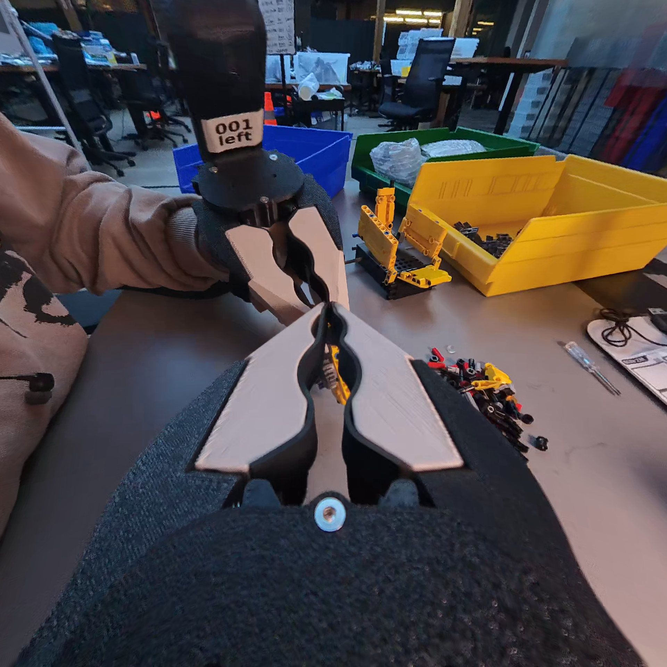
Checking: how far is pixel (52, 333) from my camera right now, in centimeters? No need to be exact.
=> About 23 centimeters.
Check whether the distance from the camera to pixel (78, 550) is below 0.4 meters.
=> Yes.
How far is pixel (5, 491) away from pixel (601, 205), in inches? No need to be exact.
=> About 28 inches.
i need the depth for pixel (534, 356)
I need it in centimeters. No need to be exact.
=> About 28 centimeters.
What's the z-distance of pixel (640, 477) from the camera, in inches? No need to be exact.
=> About 8 inches.
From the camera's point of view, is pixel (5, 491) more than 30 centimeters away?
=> No.
